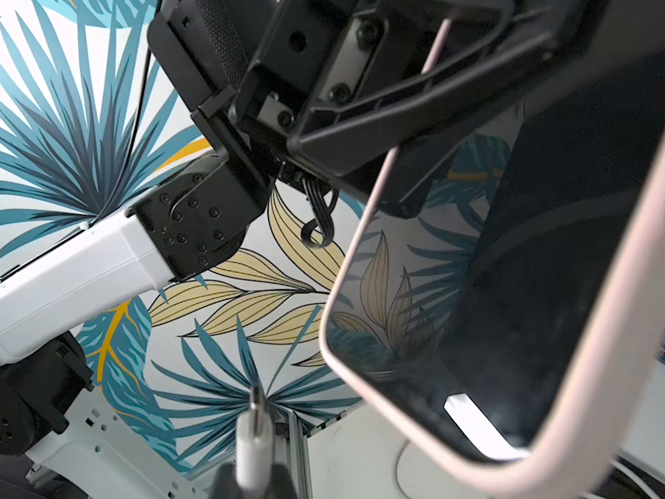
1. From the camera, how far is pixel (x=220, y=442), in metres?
Approximately 0.761 m
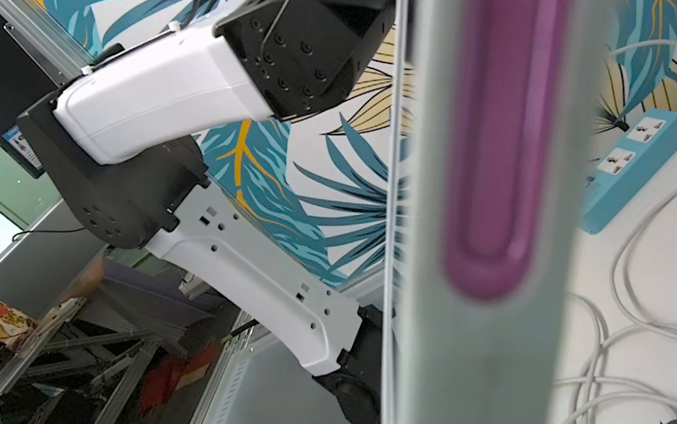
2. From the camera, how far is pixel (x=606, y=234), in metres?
Approximately 0.538 m
